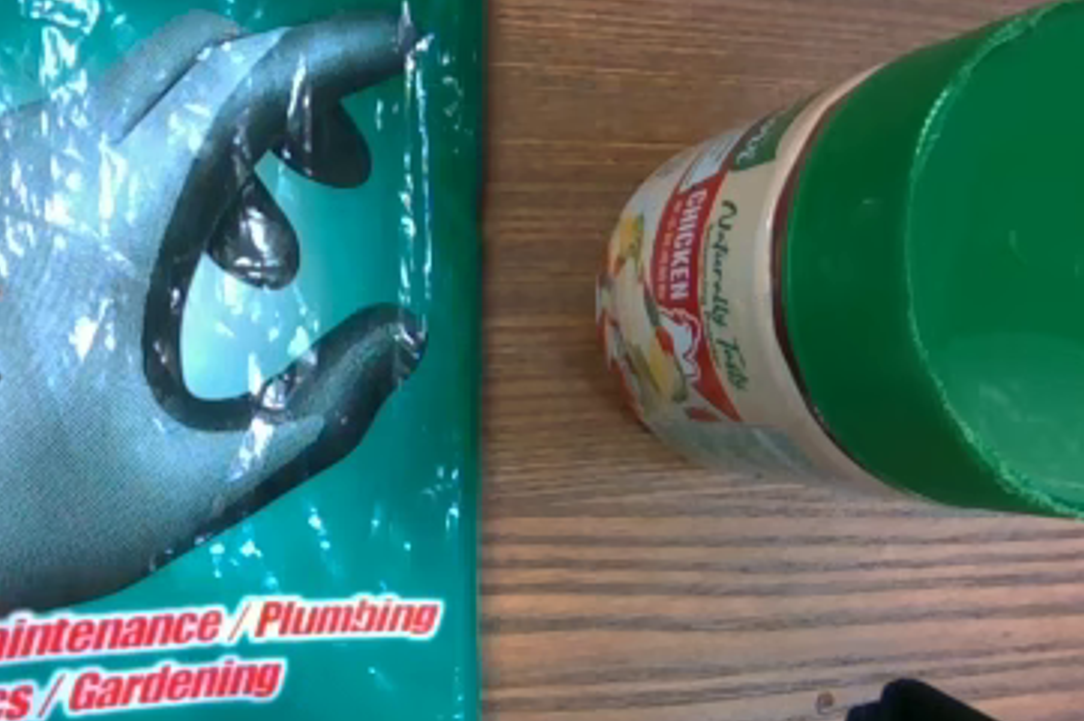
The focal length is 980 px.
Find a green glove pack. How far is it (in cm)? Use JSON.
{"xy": [67, 82], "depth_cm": 15.3}
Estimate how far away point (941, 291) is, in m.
0.114
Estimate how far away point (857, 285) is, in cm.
11.8
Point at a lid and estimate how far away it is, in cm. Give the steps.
Position in the image: (1052, 240)
Opposite edges: (1051, 7), (1051, 513)
Size in the image = 513 - 7 = 506 px
Physical size ≈ 6.1 cm
Distance from the camera = focal length × physical size / size in the image = 980 × 6.1 / 506 = 11.8 cm
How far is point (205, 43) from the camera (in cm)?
15.8
